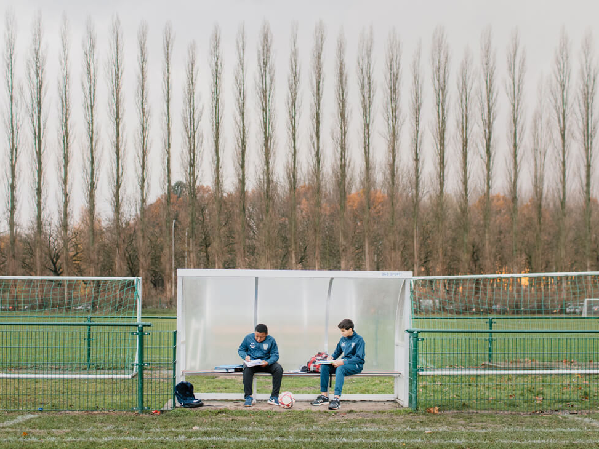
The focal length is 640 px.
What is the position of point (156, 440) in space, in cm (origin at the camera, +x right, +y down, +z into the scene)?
(-153, 230, 677)

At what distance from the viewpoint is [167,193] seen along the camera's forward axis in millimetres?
37312

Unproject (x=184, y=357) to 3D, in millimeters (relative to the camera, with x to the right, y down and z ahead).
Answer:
(-1802, 2076, 9931)

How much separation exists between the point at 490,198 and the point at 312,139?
11395mm

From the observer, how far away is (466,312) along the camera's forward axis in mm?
28391

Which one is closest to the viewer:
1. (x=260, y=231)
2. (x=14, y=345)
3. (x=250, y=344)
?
(x=250, y=344)

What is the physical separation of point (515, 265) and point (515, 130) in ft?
26.7

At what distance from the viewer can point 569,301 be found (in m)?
31.2

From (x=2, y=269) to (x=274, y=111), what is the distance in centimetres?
1775

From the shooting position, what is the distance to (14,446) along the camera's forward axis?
6.43 metres

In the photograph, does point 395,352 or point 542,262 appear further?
point 542,262

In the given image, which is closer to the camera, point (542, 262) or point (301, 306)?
point (301, 306)

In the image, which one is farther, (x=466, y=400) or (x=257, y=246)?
(x=257, y=246)

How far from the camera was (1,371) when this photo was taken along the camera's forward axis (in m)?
11.6

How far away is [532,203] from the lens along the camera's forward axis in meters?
38.3

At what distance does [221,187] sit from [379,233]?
35.7 feet

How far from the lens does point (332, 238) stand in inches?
1640

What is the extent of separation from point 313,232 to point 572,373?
2588 centimetres

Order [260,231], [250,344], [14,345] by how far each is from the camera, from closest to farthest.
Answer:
[250,344] → [14,345] → [260,231]

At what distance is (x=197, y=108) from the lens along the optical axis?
36515 millimetres

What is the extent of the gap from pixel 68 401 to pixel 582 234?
122 feet

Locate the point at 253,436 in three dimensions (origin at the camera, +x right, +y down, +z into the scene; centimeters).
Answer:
(-51, 233, 697)

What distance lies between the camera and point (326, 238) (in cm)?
4217
